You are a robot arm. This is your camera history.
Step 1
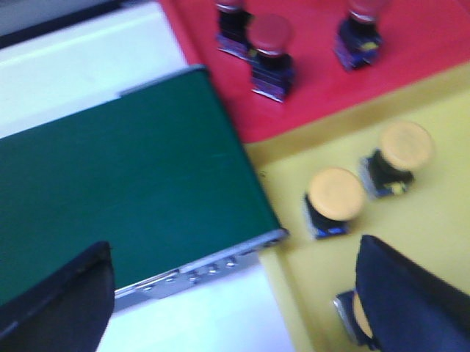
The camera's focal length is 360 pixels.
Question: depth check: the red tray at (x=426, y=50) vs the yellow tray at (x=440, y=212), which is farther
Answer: The red tray

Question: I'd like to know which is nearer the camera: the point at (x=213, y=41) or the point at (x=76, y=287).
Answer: The point at (x=76, y=287)

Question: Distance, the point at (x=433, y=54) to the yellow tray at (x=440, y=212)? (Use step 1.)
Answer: Approximately 6.7 inches

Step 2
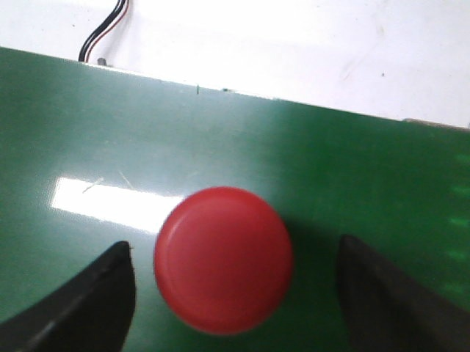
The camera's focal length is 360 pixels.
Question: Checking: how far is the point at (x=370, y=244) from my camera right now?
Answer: Approximately 6.7 inches

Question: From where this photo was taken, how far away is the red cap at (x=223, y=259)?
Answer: Approximately 4.0 inches

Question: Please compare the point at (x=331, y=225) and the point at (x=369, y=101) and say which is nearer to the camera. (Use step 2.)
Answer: The point at (x=331, y=225)

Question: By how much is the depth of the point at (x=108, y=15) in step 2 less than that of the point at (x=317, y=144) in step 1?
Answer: 2.9 inches

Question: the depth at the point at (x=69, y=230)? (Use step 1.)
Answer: Approximately 10.3 inches

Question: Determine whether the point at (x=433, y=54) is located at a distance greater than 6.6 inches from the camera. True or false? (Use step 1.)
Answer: True

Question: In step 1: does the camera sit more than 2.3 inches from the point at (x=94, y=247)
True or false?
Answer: True

